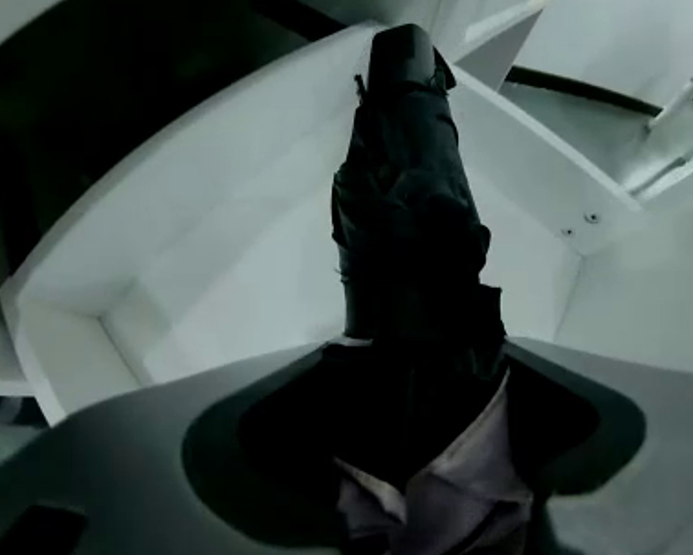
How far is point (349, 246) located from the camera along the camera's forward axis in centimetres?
10.2

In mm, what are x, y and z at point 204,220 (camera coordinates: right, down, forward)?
(-116, -41, 218)

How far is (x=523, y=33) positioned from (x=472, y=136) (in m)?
0.631

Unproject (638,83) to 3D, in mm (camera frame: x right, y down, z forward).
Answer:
(1763, -1109, 806)

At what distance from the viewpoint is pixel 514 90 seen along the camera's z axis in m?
1.063

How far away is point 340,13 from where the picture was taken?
0.685ft

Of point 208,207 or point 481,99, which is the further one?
point 208,207

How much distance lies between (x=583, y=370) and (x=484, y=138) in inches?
8.02

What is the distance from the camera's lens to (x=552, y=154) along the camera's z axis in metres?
0.159

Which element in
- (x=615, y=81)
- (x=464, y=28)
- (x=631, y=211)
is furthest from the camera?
(x=615, y=81)

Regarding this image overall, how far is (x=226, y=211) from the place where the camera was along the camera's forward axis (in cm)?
22.0

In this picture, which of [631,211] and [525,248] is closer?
[631,211]

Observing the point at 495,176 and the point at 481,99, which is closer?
the point at 481,99

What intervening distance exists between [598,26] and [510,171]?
152.4cm

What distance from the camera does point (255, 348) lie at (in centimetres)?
20.3

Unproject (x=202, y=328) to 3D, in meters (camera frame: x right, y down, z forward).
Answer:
(-0.105, 0.040, 0.204)

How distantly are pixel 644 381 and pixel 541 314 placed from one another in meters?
0.184

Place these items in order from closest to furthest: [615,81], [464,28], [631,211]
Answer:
[631,211]
[464,28]
[615,81]

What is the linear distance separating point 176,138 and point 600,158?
1.770 metres

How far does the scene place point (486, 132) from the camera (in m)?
0.189

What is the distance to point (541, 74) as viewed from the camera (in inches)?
38.41

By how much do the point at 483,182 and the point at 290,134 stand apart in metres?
0.187

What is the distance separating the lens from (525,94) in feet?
3.479
